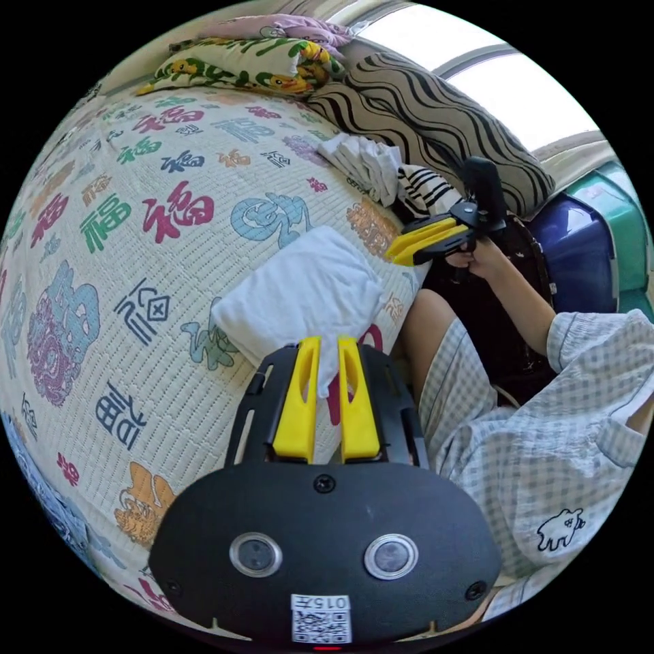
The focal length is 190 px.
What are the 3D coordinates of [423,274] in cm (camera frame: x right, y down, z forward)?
(31.0, -19.6, 58.6)

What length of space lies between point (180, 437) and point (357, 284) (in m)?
0.358

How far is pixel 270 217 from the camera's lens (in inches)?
12.64

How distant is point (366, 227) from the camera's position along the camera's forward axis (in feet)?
1.529

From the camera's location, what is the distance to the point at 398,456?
5.8cm

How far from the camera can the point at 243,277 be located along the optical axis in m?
0.276

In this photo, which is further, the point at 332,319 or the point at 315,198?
the point at 315,198

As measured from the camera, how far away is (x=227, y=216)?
10.80 inches

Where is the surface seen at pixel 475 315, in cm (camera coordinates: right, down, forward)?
(56.3, -6.8, 62.0)

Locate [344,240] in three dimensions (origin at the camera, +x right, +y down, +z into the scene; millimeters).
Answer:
(24, -172, 336)

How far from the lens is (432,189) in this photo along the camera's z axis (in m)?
0.453

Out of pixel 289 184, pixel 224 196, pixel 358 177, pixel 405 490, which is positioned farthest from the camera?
pixel 358 177

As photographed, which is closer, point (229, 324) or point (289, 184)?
point (229, 324)

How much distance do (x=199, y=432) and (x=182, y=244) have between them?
281 millimetres

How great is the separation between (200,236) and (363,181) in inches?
20.73

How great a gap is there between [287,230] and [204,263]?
17.1cm

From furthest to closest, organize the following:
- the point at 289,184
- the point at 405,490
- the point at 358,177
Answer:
the point at 358,177, the point at 289,184, the point at 405,490

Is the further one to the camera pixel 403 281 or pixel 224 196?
pixel 403 281

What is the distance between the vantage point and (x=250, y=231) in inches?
11.58

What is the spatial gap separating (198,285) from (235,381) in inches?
5.92

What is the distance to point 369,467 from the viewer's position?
0.163ft

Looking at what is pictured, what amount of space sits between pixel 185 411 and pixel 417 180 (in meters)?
0.775

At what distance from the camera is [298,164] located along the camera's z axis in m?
0.394
